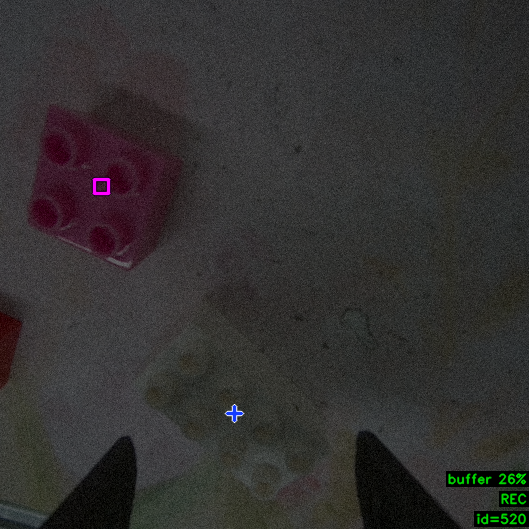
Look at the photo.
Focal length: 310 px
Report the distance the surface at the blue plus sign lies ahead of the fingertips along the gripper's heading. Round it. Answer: 1 cm
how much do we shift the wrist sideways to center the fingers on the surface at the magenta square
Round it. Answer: 4 cm left
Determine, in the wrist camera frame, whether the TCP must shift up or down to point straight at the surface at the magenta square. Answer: up
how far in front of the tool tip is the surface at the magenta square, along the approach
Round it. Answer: 2 cm
